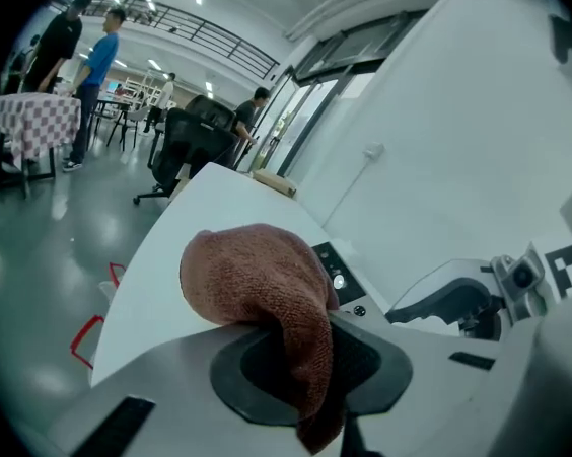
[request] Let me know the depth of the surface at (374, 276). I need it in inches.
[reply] 19.1 in
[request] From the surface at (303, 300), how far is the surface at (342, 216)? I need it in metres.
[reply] 0.673 m
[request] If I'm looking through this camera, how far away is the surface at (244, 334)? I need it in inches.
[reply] 2.7 in
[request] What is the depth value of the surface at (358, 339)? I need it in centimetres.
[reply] 5.7 cm
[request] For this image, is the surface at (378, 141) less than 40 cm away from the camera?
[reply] No
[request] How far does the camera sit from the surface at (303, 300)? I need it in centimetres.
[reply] 7.3 cm
